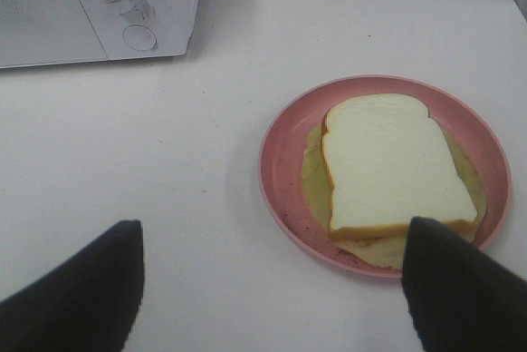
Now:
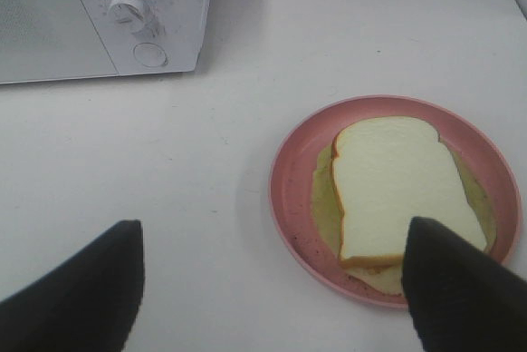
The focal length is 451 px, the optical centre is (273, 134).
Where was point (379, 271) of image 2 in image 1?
[370, 244]
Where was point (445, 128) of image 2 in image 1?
[435, 105]
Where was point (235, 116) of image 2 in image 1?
[226, 99]
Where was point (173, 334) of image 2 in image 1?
[162, 310]
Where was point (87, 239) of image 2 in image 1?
[75, 219]
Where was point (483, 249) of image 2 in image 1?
[473, 220]
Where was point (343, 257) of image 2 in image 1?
[333, 228]
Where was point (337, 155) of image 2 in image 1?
[327, 131]
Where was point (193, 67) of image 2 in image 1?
[183, 51]
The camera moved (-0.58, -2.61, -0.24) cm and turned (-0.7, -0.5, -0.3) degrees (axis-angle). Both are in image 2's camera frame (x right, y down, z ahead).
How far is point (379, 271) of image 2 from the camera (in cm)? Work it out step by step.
In image 1: (370, 244)
Lens distortion: small
With the camera's turn undone = (370, 244) rotated by (0.7, 0.5, 0.3) degrees = (373, 239)
Shift in y = 239 - 271 = -32 px
Pixels from centre = 239 - 134 = 105 px
Depth = (focal length × move down - pixels from centre × move ahead) / shift = (451 × (-2.61) - 105 × (-0.24)) / (-32) = (-1177.11 - (-25.2)) / (-32) = -1151.91 / (-32) = 36.0 cm
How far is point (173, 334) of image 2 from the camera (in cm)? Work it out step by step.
In image 1: (162, 310)
Lens distortion: small
With the camera's turn undone = (162, 310) rotated by (0.7, 0.5, 0.3) degrees = (166, 303)
Shift in y = 303 - 334 = -31 px
Pixels from centre = 303 - 134 = 169 px
Depth = (focal length × move down - pixels from centre × move ahead) / shift = (451 × (-2.61) - 169 × (-0.24)) / (-31) = (-1177.11 - (-40.56)) / (-31) = -1136.55 / (-31) = 36.7 cm
